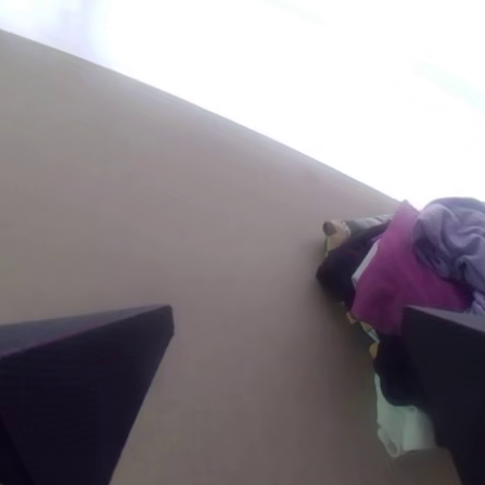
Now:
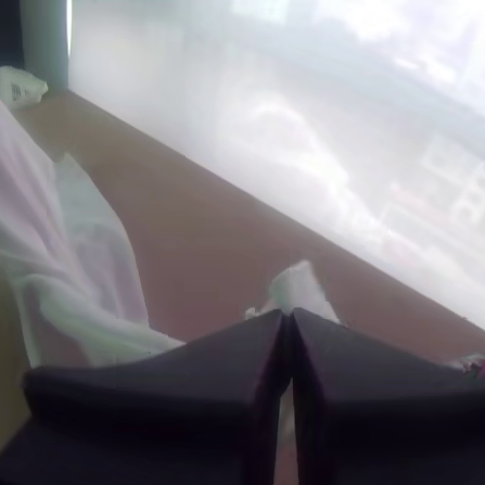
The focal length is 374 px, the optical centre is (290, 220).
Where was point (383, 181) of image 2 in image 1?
[283, 76]
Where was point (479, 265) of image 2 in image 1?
[382, 152]
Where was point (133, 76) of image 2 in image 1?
[38, 5]
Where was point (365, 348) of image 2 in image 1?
on the gripper
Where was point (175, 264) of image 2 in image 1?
[84, 145]
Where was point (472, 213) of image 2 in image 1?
[371, 100]
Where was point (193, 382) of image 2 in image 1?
on the gripper
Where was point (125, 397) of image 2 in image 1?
on the gripper
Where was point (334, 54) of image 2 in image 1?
out of view
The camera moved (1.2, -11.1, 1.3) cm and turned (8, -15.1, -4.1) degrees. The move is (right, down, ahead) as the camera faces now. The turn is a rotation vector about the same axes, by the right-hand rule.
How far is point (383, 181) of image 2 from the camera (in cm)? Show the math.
In image 1: (283, 76)
Lens distortion: too large to triangulate
Depth ≈ 72.6 cm
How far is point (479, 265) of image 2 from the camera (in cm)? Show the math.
In image 1: (382, 152)
Lens distortion: too large to triangulate
Depth ≈ 68.9 cm
